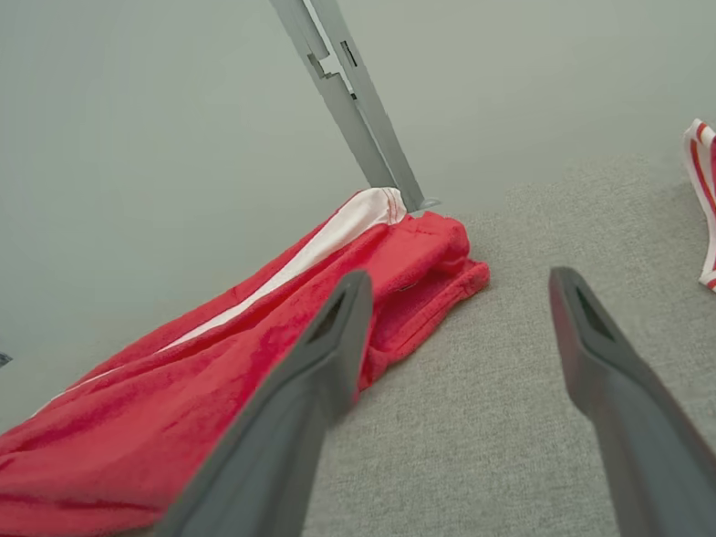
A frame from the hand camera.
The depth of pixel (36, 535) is 244 millimeters.
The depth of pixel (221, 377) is 264 millimeters.
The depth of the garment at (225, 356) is 276 millimeters.
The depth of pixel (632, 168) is 310 millimeters.
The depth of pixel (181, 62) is 686 millimeters.
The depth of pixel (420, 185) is 720 millimeters.
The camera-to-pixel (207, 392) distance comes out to 258 millimeters.
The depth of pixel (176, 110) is 734 millimeters.
